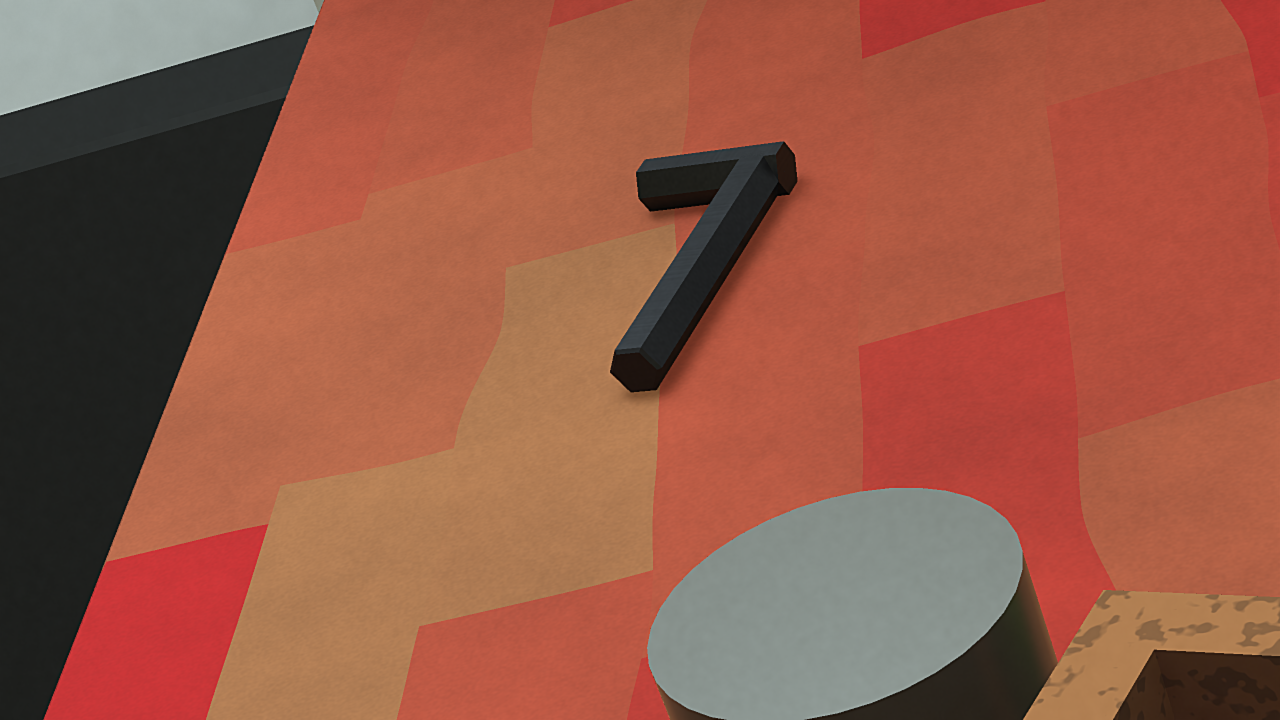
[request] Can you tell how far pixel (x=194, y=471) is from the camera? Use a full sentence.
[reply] The distance between the camera and pixel (x=194, y=471) comes out to 0.532 m.
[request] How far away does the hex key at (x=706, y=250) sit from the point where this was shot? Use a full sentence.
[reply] The hex key at (x=706, y=250) has a depth from the camera of 0.524 m.
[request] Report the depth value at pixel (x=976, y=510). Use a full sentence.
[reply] Measured from the camera, pixel (x=976, y=510) is 0.305 m away.
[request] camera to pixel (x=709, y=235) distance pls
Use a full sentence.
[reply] Looking through the camera, pixel (x=709, y=235) is about 0.527 m away.
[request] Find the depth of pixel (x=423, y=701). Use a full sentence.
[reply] Pixel (x=423, y=701) lies at roughly 0.445 m from the camera.
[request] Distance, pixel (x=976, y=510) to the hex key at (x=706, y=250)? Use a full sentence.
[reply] distance from pixel (x=976, y=510) to the hex key at (x=706, y=250) is roughly 0.223 m
